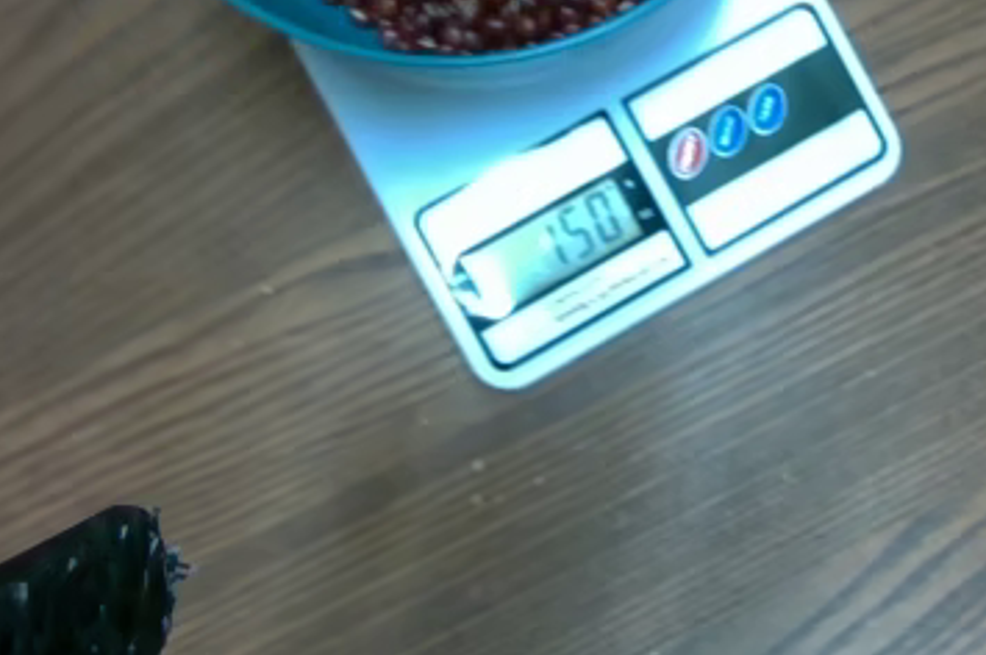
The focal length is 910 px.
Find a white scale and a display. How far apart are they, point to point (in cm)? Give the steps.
White scale: at (595, 179), depth ≈ 27.8 cm
Display: at (565, 240), depth ≈ 27.7 cm
Difference in the image plane ≈ 2.1 cm
Depth difference = 27.8 − 27.7 = 0.1 cm
Total distance = √(difference in the image plane² + depth difference²) = √(2.1² + 0.1²) = 2.1 cm
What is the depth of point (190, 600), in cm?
27.8
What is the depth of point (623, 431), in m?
0.287
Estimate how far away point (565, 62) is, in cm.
27.8
